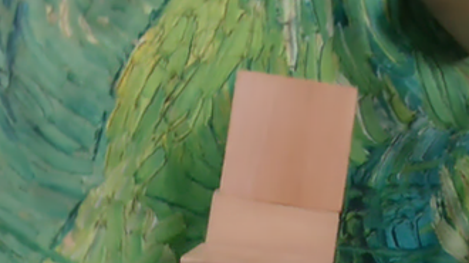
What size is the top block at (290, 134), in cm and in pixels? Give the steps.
Physical size ≈ 5.9 cm
Edge pixels: (280, 203), (299, 78)
Apparent size = √((299 − 280)² + (203 − 78)²) = 126 px
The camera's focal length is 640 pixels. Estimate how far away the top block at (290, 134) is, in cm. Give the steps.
Depth = focal length × physical size ÷ apparent size = 640 × 5.9 ÷ 126 = 30.0 cm
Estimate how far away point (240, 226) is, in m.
0.296
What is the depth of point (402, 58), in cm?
34.2
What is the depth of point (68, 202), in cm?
34.8
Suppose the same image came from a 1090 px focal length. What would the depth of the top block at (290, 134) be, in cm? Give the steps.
Depth = focal length × physical size ÷ apparent size = 1090 × 5.9 ÷ 126 = 51.0 cm
